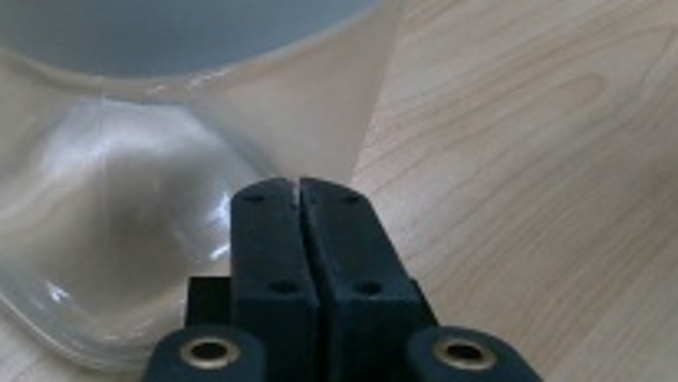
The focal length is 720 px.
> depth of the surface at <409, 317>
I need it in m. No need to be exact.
0.09 meters
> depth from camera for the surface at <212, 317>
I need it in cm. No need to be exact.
10 centimeters
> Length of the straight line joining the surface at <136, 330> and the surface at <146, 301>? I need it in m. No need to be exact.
0.01 meters
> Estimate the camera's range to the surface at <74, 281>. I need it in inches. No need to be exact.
8 inches
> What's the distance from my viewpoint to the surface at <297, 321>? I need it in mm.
85 millimeters
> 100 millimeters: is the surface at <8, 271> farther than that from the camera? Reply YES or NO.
YES
